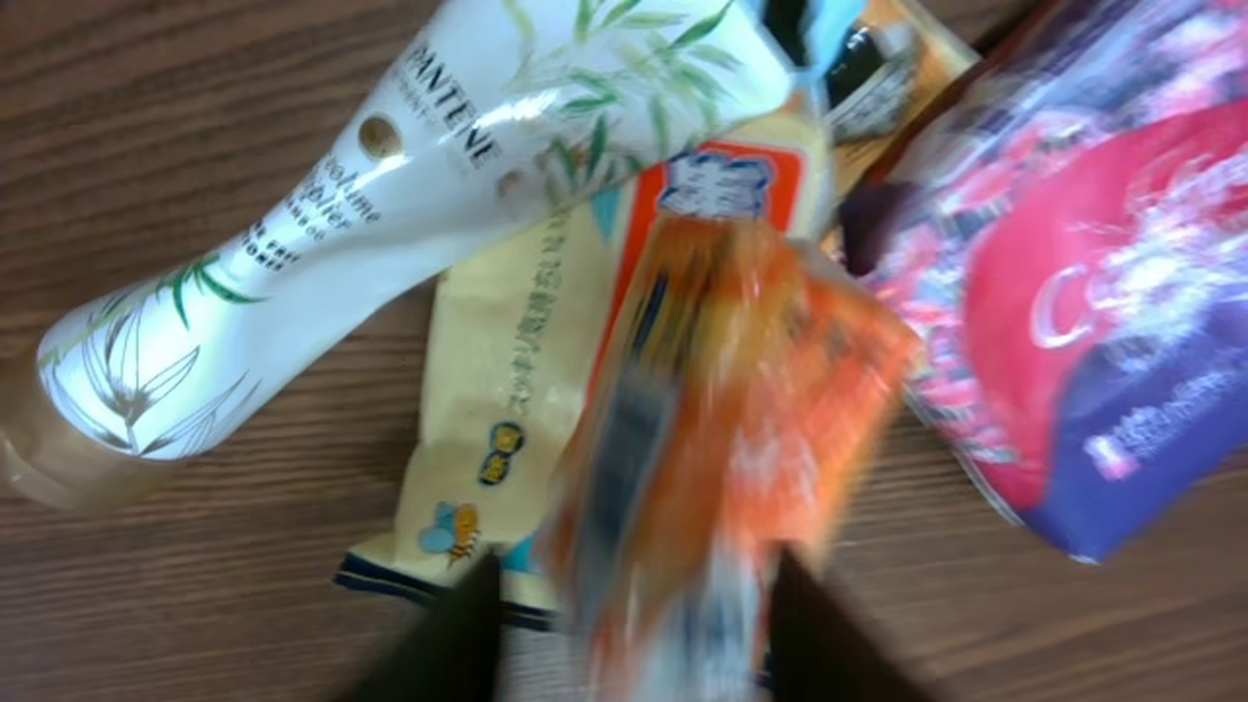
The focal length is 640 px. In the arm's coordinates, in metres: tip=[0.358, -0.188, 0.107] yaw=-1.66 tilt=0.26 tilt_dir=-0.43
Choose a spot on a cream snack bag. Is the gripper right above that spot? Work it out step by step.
Cream snack bag: pixel (531, 299)
Spot straight below the gripper: (592, 383)
Offset right in the image: about -0.017 m
Offset up in the image: about 0.032 m
Image right, in the arm's axes = (cos(yaw), sin(yaw)) = (cos(-1.66), sin(-1.66)) = (-0.089, -0.996)
Image up, in the arm's axes = (-sin(yaw), cos(yaw)) = (0.996, -0.089)
Move = offset right * image right + offset up * image up = -0.017 * (-0.089, -0.996) + 0.032 * (0.996, -0.089) = (0.033, 0.014) m
Goal = tip + move = (0.358, -0.188) + (0.033, 0.014) = (0.391, -0.174) m
Length of the move = sqrt(0.033^2 + 0.014^2) = 0.036 m
Lined up (within 0.02 m)? 0.036 >= 0.02, so no
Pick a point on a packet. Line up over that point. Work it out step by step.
Packet: pixel (1046, 223)
Spot straight below the gripper: (592, 383)
Offset right in the image: about 0.106 m
Offset up in the image: about 0.053 m
Image right, in the arm's axes = (cos(yaw), sin(yaw)) = (cos(-1.66), sin(-1.66)) = (-0.089, -0.996)
Image up, in the arm's axes = (-sin(yaw), cos(yaw)) = (0.996, -0.089)
Move = offset right * image right + offset up * image up = 0.106 * (-0.089, -0.996) + 0.053 * (0.996, -0.089) = (0.043, -0.110) m
Goal = tip + move = (0.358, -0.188) + (0.043, -0.110) = (0.401, -0.298) m
Length of the move = sqrt(0.043^2 + (-0.110)^2) = 0.118 m
Already lined up (within 0.02 m)? 0.118 >= 0.02, so no
